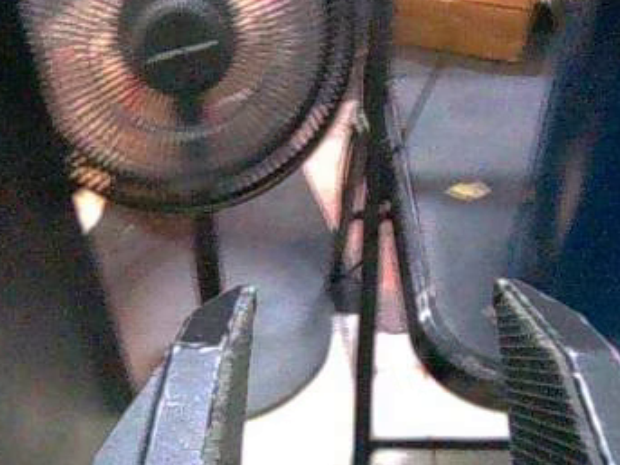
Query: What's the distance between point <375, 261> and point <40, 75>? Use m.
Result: Roughly 0.33 m.
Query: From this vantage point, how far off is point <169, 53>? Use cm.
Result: Roughly 70 cm.
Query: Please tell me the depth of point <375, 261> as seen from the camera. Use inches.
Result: Roughly 26 in.
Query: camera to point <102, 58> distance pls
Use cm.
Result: Roughly 70 cm.
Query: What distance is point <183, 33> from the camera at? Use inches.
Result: Roughly 28 in.
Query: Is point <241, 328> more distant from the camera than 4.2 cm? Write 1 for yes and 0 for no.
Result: 1
